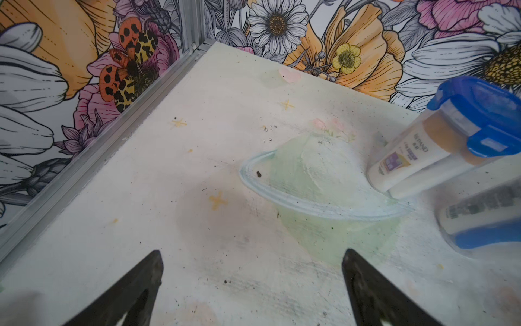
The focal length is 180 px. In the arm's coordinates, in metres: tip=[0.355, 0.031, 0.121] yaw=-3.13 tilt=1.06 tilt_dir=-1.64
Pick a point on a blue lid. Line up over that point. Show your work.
Blue lid: at (464, 93)
Going straight down, the gripper lands at: (239, 274)
Offset right in the image ≈ 0.193 m
Offset up in the image ≈ 0.128 m
Image right, in the arm's axes = (cos(yaw), sin(yaw)) = (cos(-3.13), sin(-3.13)) = (-1.000, -0.012)
Image up, in the arm's axes = (-sin(yaw), cos(yaw)) = (0.012, -1.000)
Move = offset right × image right + offset up × image up = 0.193 × (-1.000, -0.012) + 0.128 × (0.012, -1.000) = (-0.191, -0.130) m
Goal = tip + move = (0.355, 0.031) + (-0.191, -0.130) = (0.164, -0.099) m
Length of the move = √((-0.191)² + (-0.130)²) = 0.231 m
Already lined up (within 0.02 m)? 0.231 ≥ 0.02, so no
